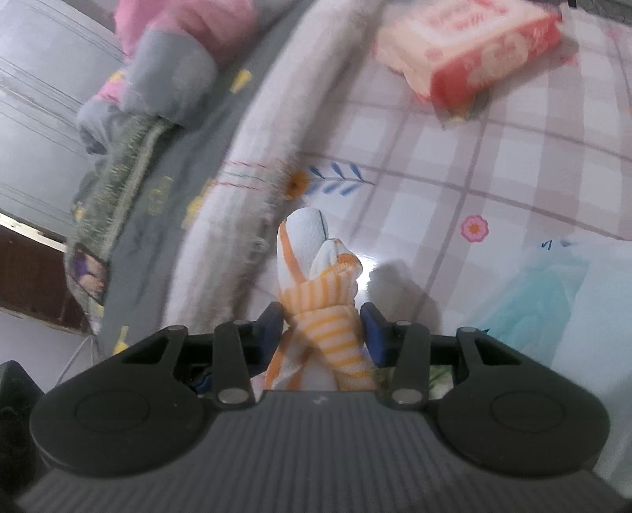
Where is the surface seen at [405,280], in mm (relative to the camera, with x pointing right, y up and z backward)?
(65, -26, -220)

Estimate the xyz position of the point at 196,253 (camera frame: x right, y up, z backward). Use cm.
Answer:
(-12.2, -0.7, -27.2)

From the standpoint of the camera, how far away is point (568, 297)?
10.2 centimetres

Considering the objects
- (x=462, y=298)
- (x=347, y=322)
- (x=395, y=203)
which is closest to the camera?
(x=347, y=322)

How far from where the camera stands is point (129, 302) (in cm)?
34.2

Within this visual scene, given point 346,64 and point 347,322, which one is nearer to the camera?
point 347,322

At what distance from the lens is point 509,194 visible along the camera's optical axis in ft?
0.623

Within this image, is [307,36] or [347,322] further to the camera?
[307,36]

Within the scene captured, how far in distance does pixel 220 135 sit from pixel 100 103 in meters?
0.681

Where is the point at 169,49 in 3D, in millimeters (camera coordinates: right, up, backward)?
(-247, 321, -354)

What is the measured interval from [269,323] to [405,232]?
15.3 centimetres

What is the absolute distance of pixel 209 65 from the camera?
0.419 metres

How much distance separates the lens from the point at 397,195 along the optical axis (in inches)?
9.59

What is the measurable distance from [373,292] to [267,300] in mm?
107

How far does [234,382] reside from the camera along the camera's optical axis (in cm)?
6.1

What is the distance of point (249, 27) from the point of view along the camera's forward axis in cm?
41.3

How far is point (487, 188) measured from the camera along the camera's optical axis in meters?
0.202

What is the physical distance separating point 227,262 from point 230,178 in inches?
3.25

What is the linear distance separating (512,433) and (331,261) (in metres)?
0.115

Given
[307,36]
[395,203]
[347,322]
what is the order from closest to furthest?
[347,322] → [395,203] → [307,36]

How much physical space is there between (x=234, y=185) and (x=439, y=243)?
192mm

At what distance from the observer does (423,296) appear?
208mm

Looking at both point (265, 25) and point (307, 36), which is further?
point (265, 25)
